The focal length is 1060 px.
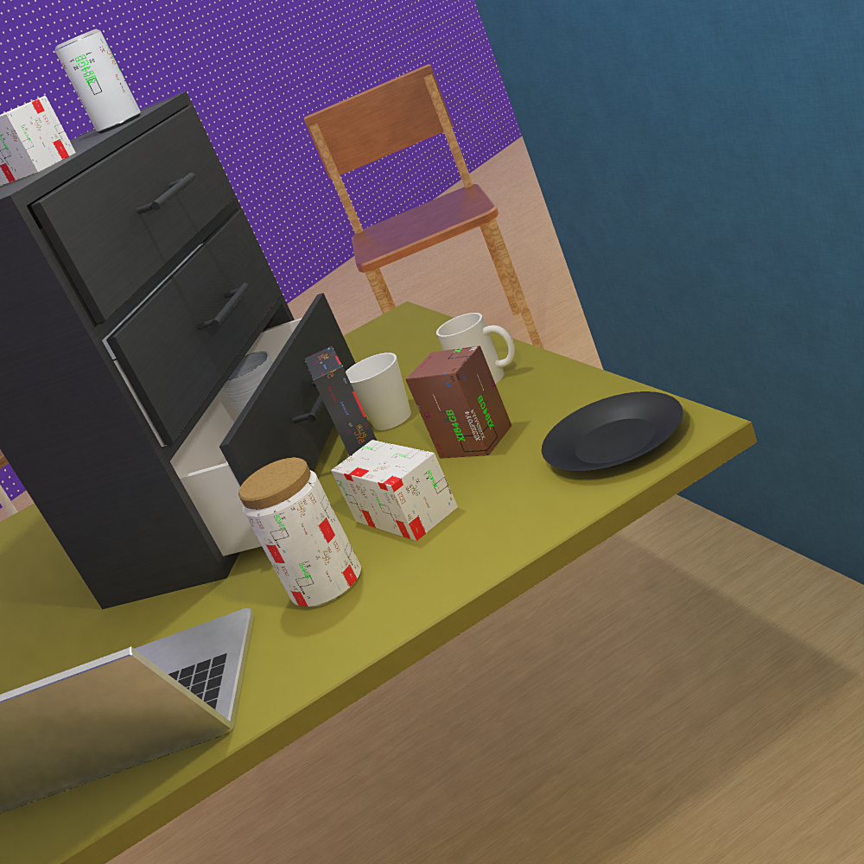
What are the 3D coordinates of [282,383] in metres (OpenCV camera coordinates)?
(-0.203, -0.066, 1.446)

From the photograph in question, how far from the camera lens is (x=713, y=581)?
1970 millimetres

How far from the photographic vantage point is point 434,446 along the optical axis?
142.9 cm

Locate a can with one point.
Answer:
[98, 81]

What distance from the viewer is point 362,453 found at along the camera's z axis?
4.265ft

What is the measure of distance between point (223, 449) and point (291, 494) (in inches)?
6.86

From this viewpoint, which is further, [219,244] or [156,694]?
[219,244]

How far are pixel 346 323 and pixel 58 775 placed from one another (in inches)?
128.24

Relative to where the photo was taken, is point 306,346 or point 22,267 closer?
point 22,267

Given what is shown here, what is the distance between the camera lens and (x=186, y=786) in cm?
100.2

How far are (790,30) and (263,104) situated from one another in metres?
3.689

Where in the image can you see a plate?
[612, 431]

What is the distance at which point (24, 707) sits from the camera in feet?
3.014

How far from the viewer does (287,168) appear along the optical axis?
4.783m

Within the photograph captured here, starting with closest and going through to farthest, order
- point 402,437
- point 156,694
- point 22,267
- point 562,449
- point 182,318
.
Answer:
point 156,694
point 22,267
point 562,449
point 182,318
point 402,437

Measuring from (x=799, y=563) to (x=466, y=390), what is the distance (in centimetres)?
91.7

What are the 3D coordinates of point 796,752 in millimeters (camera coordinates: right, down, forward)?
(534, 470, 1561)

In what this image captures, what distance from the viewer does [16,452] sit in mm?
1277

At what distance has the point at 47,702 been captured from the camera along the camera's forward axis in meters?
0.921
